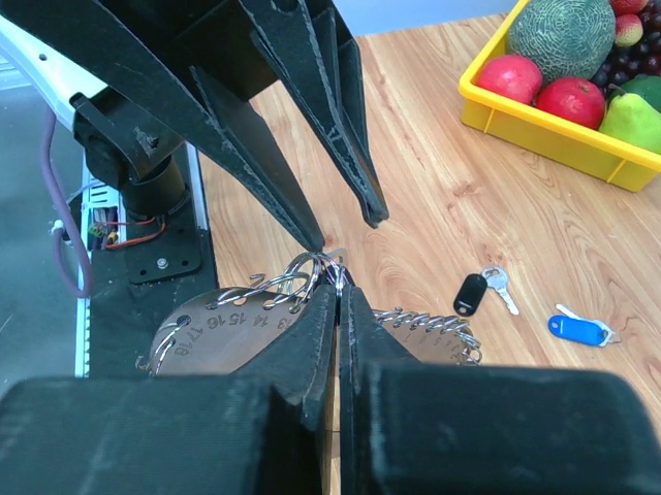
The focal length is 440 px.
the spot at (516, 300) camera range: 0.423 meters
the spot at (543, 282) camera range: 0.434 meters
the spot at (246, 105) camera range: 0.176 meters
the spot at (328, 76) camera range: 0.154 meters
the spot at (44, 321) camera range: 0.410 meters
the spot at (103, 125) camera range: 0.346 meters
